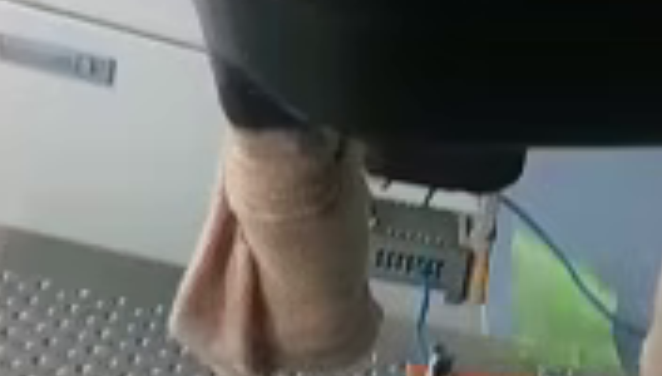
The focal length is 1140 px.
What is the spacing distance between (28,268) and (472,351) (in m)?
0.255

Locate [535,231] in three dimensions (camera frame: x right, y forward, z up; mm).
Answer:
(156, 863, -33)

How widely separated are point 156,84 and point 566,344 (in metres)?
0.529

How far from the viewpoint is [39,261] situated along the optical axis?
25.73 inches

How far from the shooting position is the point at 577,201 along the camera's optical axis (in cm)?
96.4

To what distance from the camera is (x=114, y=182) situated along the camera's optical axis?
112.8cm

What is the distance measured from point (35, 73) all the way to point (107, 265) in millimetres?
481

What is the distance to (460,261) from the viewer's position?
0.474 metres

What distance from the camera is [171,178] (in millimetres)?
1126

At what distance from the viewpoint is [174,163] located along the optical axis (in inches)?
44.19

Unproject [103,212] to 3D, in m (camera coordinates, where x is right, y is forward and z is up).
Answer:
(-0.218, 1.137, -0.025)

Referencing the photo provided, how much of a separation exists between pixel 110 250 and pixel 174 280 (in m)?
0.045

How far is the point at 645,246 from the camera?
3.008 feet

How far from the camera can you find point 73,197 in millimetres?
1132

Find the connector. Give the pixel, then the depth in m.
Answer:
(430, 250), 0.477 m
